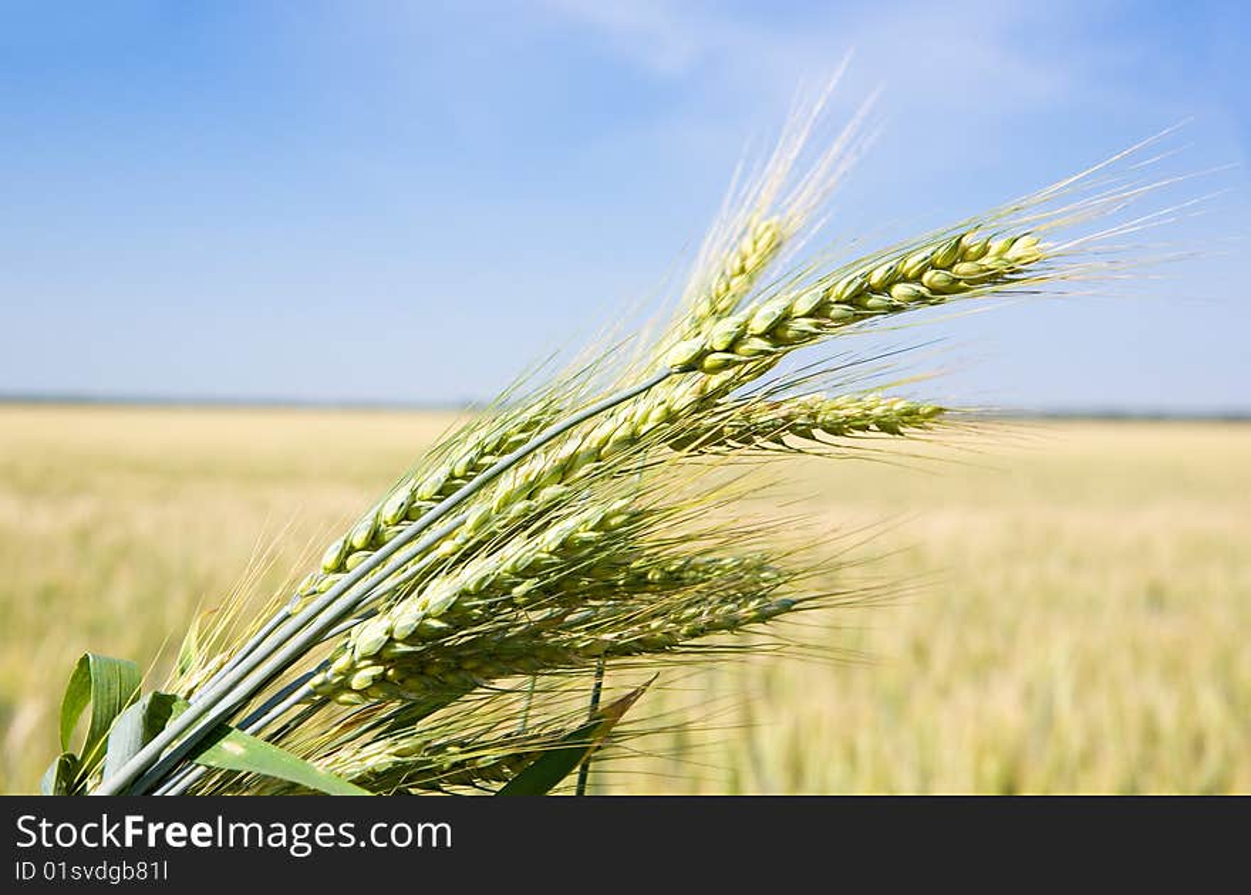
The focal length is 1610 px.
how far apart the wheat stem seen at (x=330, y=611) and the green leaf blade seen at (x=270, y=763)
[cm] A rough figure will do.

Roughly 4 cm

